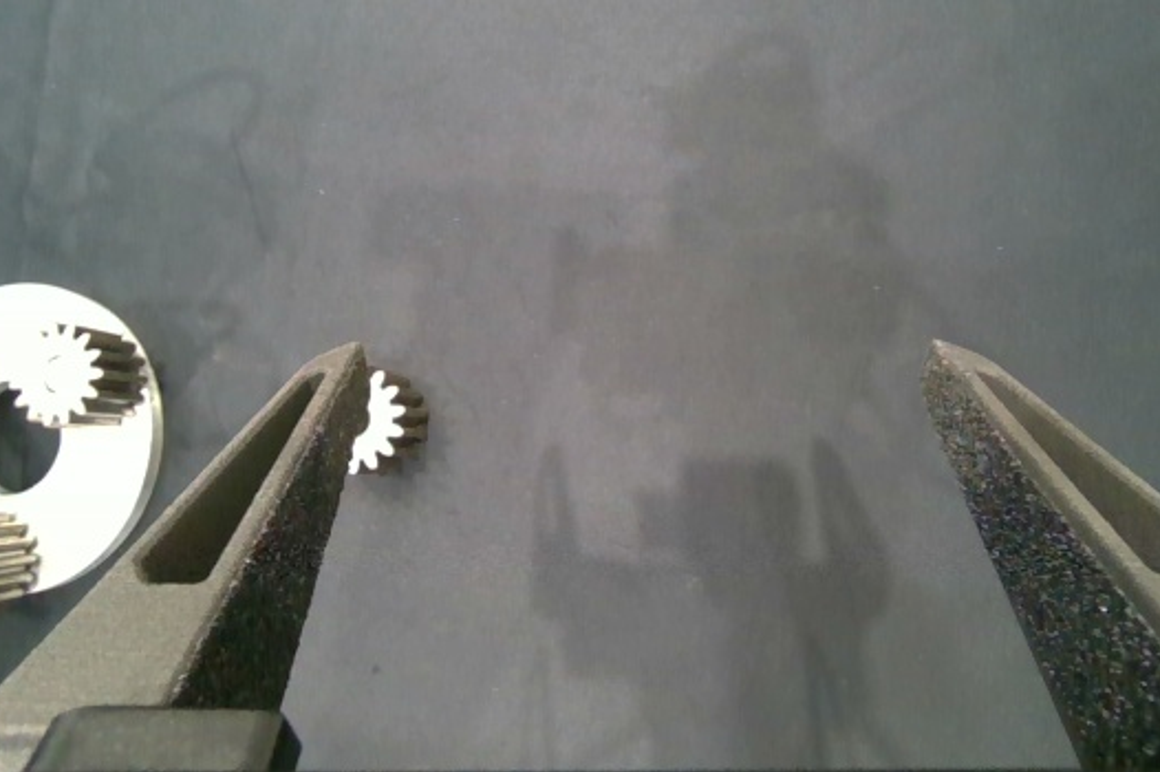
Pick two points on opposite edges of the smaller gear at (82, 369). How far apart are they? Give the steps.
Physical size ≈ 3.9 cm
Edges: (72, 424), (91, 329)
Size in pixels = √((91 - 72)² + (424 - 329)²) = 97 px
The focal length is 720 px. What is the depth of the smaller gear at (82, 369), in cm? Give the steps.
Depth = focal length · physical size / size in pixels = 720 · 3.9 / 97 = 28.9 cm
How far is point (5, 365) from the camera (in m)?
0.313
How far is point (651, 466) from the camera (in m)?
0.276
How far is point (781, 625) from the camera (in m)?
0.263
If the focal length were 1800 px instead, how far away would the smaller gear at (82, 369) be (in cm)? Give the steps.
Depth = focal length · physical size / size in pixels = 1800 · 3.9 / 97 = 72.4 cm
